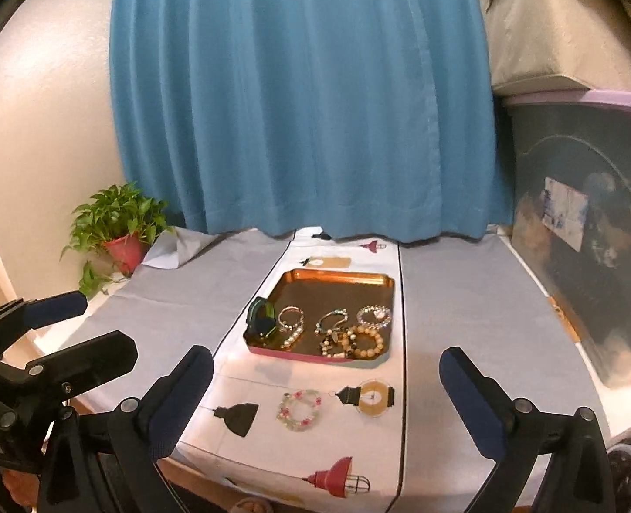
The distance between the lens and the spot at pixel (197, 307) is 56.9 centimetres.
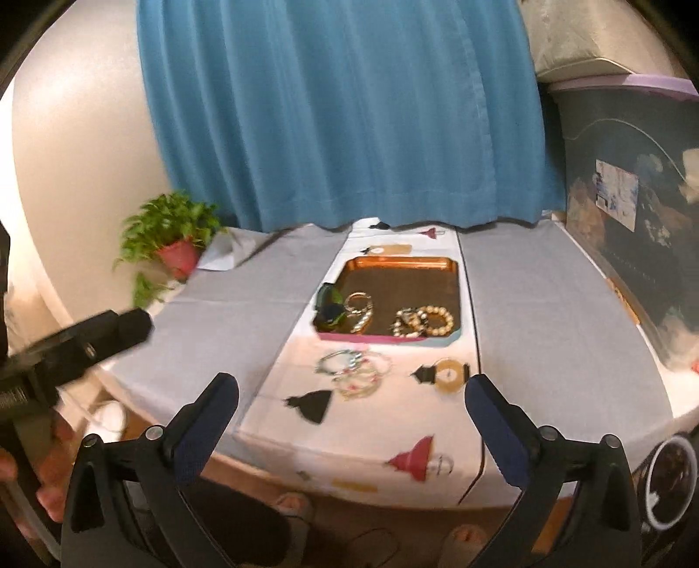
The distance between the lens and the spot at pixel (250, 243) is 81.6 centimetres.
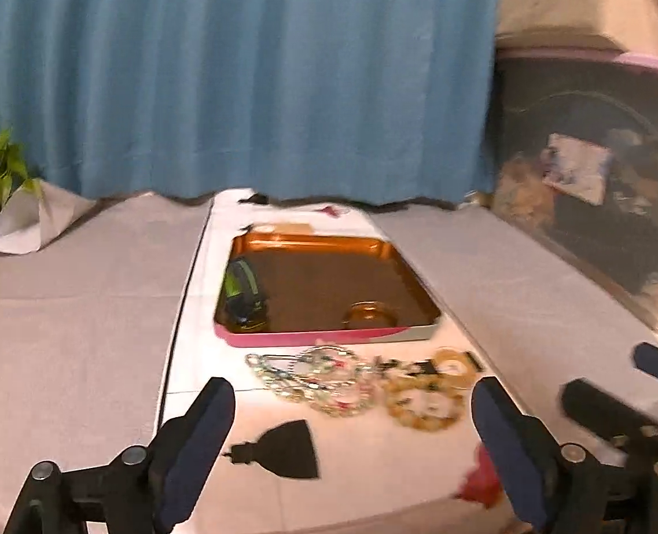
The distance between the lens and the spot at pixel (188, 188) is 68.6 centimetres.
